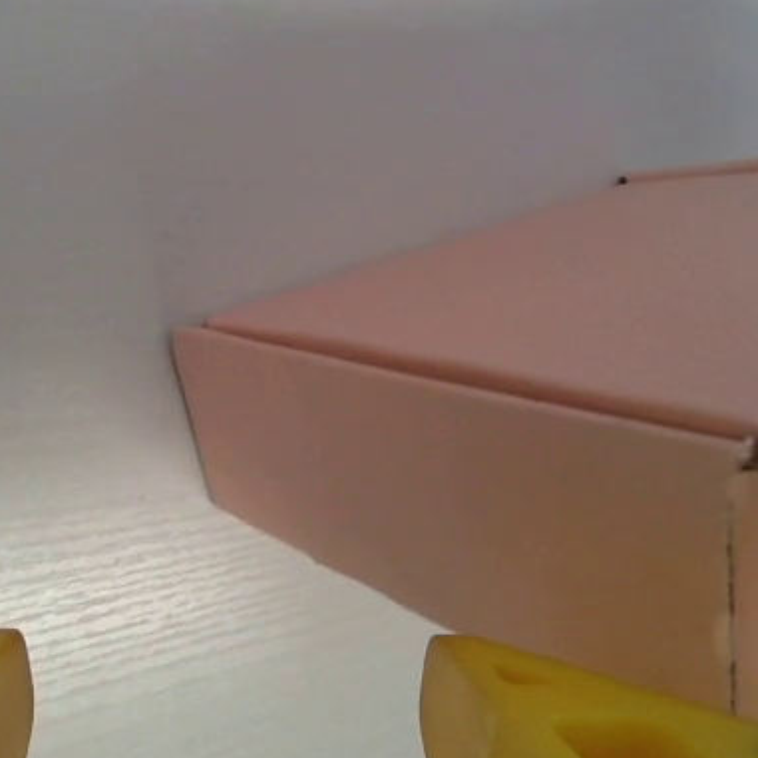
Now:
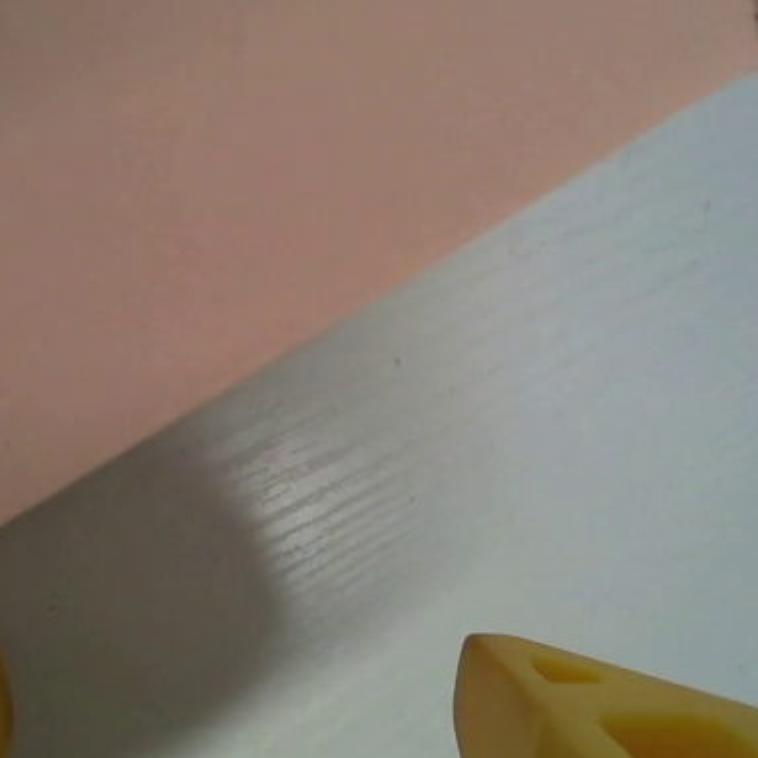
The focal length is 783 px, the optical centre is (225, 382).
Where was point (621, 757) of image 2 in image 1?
on the gripper
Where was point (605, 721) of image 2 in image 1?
on the gripper
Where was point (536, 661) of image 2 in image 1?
on the gripper
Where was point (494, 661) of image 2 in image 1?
on the gripper
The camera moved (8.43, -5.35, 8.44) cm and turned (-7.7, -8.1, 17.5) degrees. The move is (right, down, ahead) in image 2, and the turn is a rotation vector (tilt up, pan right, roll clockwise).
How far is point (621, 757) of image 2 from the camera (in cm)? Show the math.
Same point in image 1: it moves with the camera, so can't triangulate
Estimated depth ≈ 6.3 cm
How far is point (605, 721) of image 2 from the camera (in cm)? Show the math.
Same point in image 1: it moves with the camera, so can't triangulate
Estimated depth ≈ 7.0 cm
